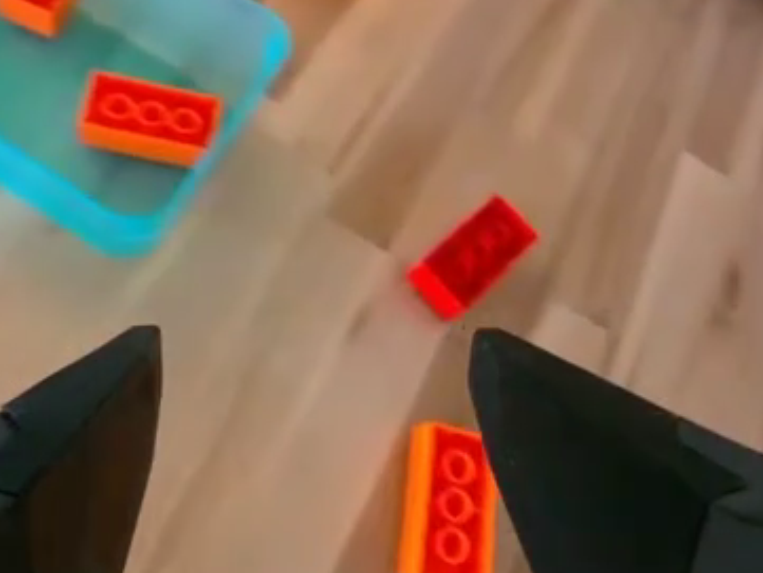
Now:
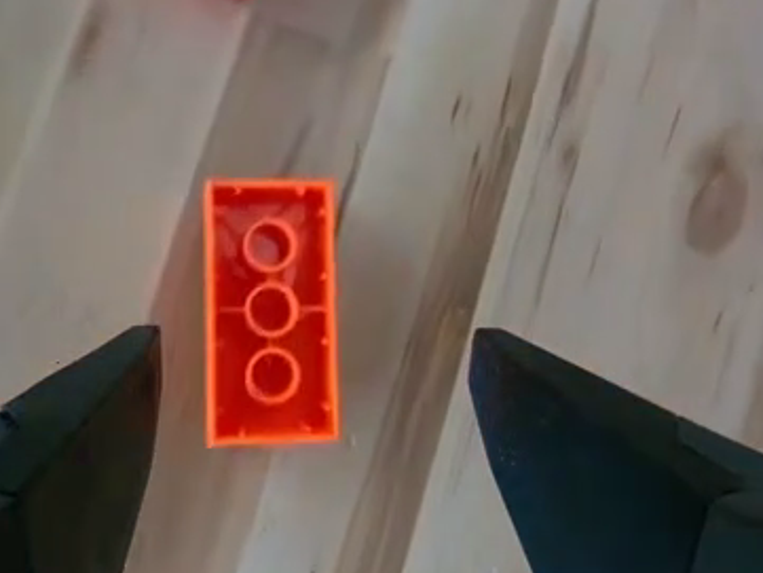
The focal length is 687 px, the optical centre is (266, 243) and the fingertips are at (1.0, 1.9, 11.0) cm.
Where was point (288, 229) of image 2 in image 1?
[468, 459]
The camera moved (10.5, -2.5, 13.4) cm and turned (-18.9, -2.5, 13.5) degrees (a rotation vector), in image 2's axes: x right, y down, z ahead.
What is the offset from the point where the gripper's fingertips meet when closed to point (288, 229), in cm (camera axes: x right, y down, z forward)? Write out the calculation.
Match in image 1: (468, 459)
Lens distortion: small
Without the rotation = (468, 459) rotated by (18.9, 2.5, -13.5) degrees = (511, 174)
Disparity in x = 511 - 288 = 223 px
Pixels from centre = 511 - 266 = 245 px
Depth = (focal length × move right - pixels from centre × move ahead) / disparity = (687 × 10.5 - 245 × 13.4) / 223 = (7213.5 - 3283) / 223 = 3930.5 / 223 = 17.6 cm
Right of the camera = (x - centre x) × depth / focal length = (288 - 266) × 17.6 / 687 = 0.6 cm
Down from the camera = (y - centre y) × depth / focal length = (229 - 243) × 17.6 / 687 = -0.4 cm
Offset = (right, down, depth) - fingertips = (0.6, -0.4, 17.6) - (1.0, 1.9, 11.0) = (-0.4, -2.3, 6.6) cm
Would the fingertips close on that exact spot? no
